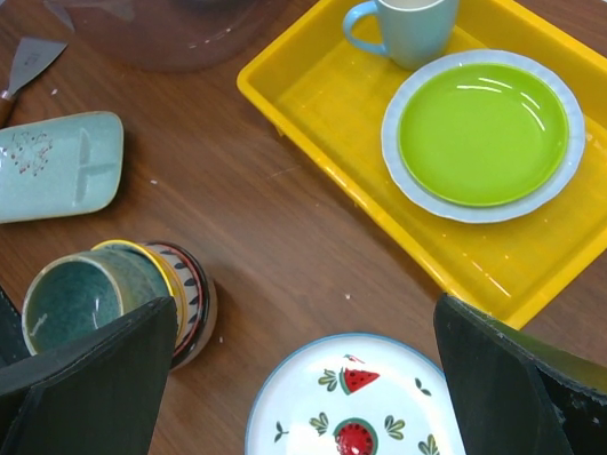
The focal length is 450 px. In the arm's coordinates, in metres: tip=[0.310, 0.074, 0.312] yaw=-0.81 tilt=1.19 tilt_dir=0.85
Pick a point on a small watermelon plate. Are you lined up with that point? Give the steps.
Small watermelon plate: pixel (353, 438)
Spot straight below the gripper: (377, 361)
Offset right in the picture ≈ -0.024 m
Offset up in the picture ≈ -0.069 m
Picture right, in the arm's axes = (cos(yaw), sin(yaw)) = (cos(-0.81), sin(-0.81)) = (0.689, -0.724)
Picture up, in the arm's axes = (-sin(yaw), cos(yaw)) = (0.724, 0.689)
Move = offset right · picture right + offset up · picture up = -0.024 · (0.689, -0.724) + (-0.069) · (0.724, 0.689) = (-0.066, -0.030) m
New position = tip + move = (0.310, 0.074) + (-0.066, -0.030) = (0.244, 0.044) m
Length of the move = √((-0.066)² + (-0.030)²) = 0.072 m
Lined up (within 0.02 m)? 0.072 ≥ 0.02, so no
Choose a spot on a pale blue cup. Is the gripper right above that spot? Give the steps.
Pale blue cup: pixel (415, 4)
Spot straight below the gripper: (377, 361)
Offset right in the picture ≈ 0.059 m
Offset up in the picture ≈ 0.333 m
Picture right, in the arm's axes = (cos(yaw), sin(yaw)) = (cos(-0.81), sin(-0.81)) = (0.689, -0.724)
Picture up, in the arm's axes = (-sin(yaw), cos(yaw)) = (0.724, 0.689)
Move = offset right · picture right + offset up · picture up = 0.059 · (0.689, -0.724) + 0.333 · (0.724, 0.689) = (0.282, 0.187) m
New position = tip + move = (0.310, 0.074) + (0.282, 0.187) = (0.592, 0.261) m
Length of the move = √(0.282² + 0.187²) = 0.338 m
Lined up (within 0.02 m)? 0.338 ≥ 0.02, so no
